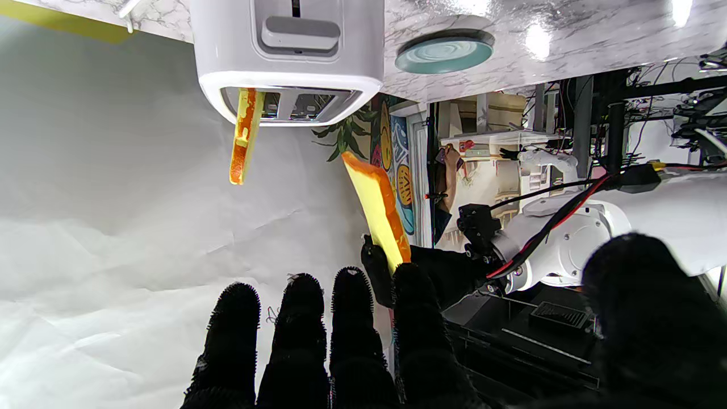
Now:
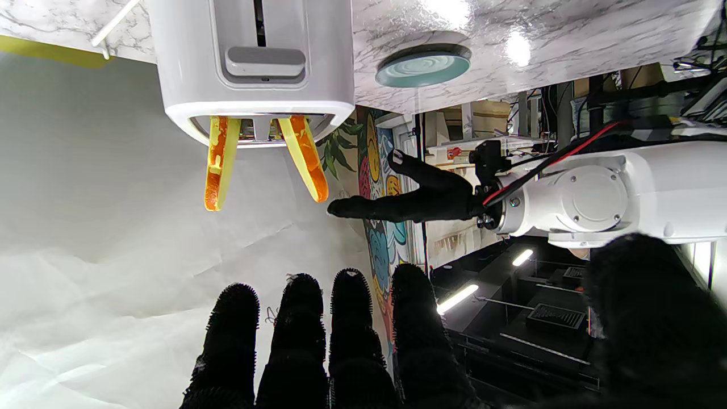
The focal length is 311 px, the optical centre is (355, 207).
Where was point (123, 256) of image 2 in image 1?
[139, 230]
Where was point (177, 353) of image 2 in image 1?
[187, 326]
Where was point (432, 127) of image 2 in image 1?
[445, 118]
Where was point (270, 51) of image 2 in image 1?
[306, 22]
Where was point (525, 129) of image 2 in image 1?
[540, 124]
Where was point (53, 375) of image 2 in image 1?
[71, 341]
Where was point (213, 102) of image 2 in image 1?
[247, 72]
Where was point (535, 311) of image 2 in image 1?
[538, 308]
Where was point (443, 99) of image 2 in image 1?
[461, 88]
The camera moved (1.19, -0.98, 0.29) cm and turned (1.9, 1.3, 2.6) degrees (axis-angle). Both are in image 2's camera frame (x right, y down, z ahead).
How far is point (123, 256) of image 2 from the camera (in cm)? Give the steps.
Match in image 1: (139, 230)
Lens distortion: small
Without the rotation = (139, 230) rotated by (-1.9, -1.3, -2.6) degrees = (129, 251)
Parallax in x = 129 - 123 = 6 px, too small to triangulate
Depth by eye ≈ 60.9 cm
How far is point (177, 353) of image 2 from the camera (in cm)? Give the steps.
Match in image 1: (187, 326)
Lens distortion: small
Without the rotation = (187, 326) rotated by (-1.9, -1.3, -2.6) degrees = (181, 347)
Parallax in y = 347 - 353 = -6 px, too small to triangulate
Depth by eye ≈ 66.2 cm
